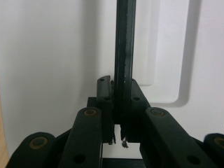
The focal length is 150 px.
What depth does the camera see the spot at pixel (80, 33) at? In m, please. Digits only.
Answer:
0.142
The black bar handle at (125, 52) from the spot at pixel (80, 33), distance? In m, please. Digits only.
Answer:
0.082
Measure how far the spot at pixel (208, 72) and the spot at pixel (210, 129) are from each other. In m, please. Digits only.
Answer:
0.066
Please report the distance between the lens and the black bar handle at (125, 52). In m, please. Digits only.
Answer:
0.076
Can you tell how far the spot at pixel (20, 12) is from the camera? In m, please. Digits only.
Answer:
0.133
which one closer to camera, the spot at pixel (155, 131) or the spot at pixel (210, 129)?
Answer:
spot at pixel (155, 131)
